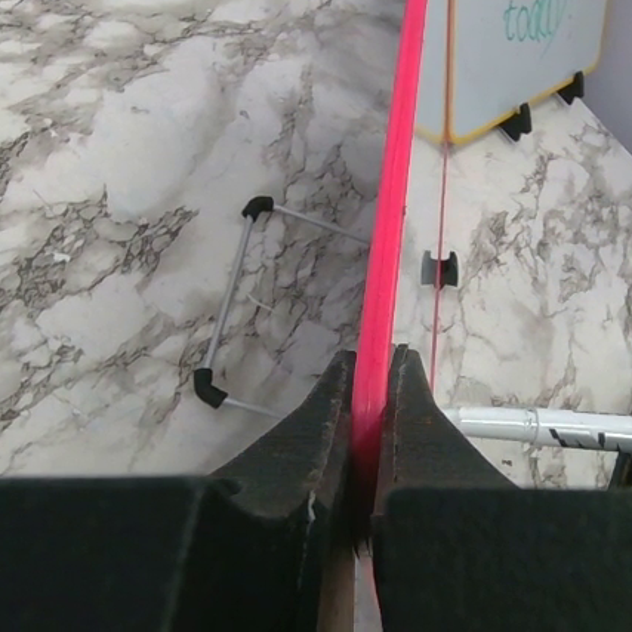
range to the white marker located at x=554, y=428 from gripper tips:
53 millimetres
